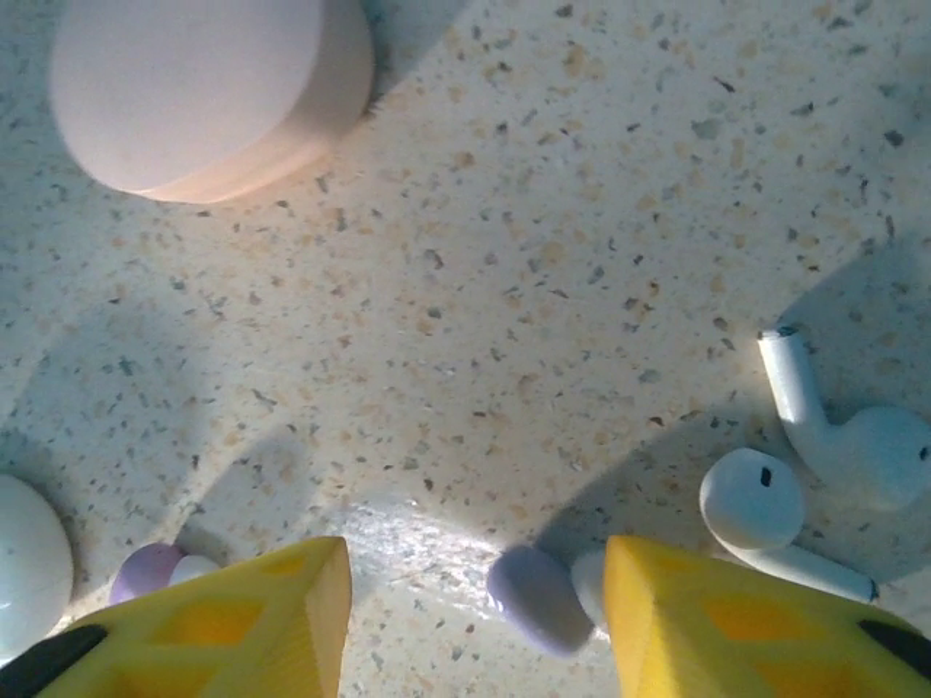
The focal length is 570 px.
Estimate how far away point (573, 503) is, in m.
0.109
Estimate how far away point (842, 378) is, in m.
0.093
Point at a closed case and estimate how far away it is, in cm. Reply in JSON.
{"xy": [202, 89], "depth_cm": 9.4}
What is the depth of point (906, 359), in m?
0.091
